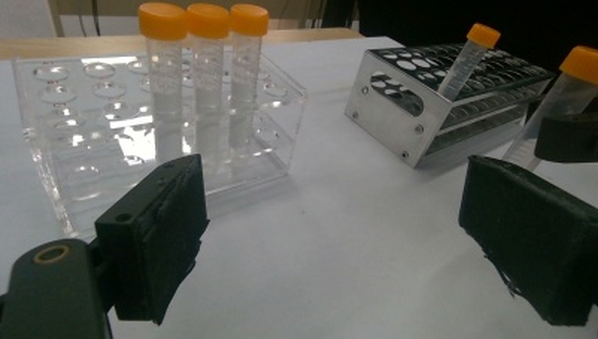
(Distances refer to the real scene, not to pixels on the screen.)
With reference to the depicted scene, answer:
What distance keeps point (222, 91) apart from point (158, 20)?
5.7 cm

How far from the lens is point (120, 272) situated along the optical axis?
6.5 cm

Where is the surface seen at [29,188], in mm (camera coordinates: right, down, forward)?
(-170, 12, 201)

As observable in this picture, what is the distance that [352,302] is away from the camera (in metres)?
0.19

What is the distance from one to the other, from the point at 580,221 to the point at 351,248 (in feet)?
0.53

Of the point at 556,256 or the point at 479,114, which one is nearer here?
the point at 556,256

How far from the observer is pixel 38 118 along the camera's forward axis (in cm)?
14.8

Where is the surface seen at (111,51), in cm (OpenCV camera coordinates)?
(-23.1, -14.5, 39.2)

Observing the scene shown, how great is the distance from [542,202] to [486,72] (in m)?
0.32

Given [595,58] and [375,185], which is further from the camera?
[375,185]

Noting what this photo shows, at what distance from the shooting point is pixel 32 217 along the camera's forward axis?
18.6cm

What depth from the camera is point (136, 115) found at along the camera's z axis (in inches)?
6.57

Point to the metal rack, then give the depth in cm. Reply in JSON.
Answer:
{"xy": [436, 115], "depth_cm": 27.3}

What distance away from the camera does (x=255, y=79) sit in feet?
0.64

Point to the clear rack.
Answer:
(136,99)

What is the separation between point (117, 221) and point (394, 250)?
0.645 feet

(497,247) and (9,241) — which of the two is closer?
(497,247)

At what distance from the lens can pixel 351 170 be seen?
0.927 feet

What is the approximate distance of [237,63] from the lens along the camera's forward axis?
183 mm
